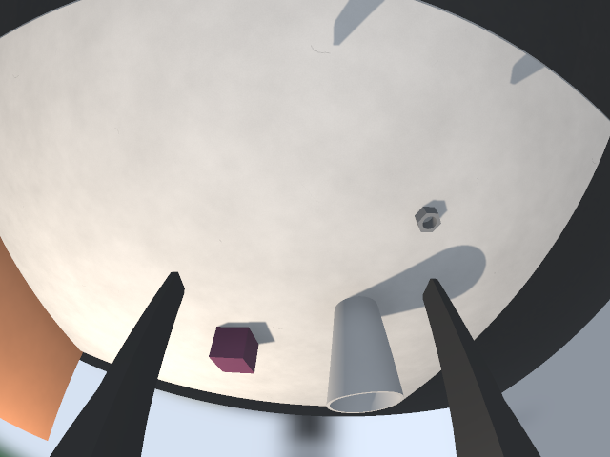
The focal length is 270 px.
[request] What depth would a depth sensor at the camera report for the cube located at column 234, row 349?
(A) 30 cm
(B) 49 cm
[reply] A
[request] What distance separates the cup located at column 361, row 360 from the camera?
(A) 21 cm
(B) 93 cm
(C) 45 cm
[reply] A
[request] Depth comparison between the nut located at column 429, row 224 and pixel column 137, row 77: which is farther?
(A) pixel column 137, row 77
(B) the nut located at column 429, row 224
[reply] B
[request] What distance is pixel column 50, row 277 from the camera at?
(A) 16 cm
(B) 31 cm
(C) 58 cm
(D) 111 cm
[reply] B
[request] Could you figure out which of pixel column 95, row 188 and pixel column 346, row 89 is farther away?
(A) pixel column 95, row 188
(B) pixel column 346, row 89
[reply] A
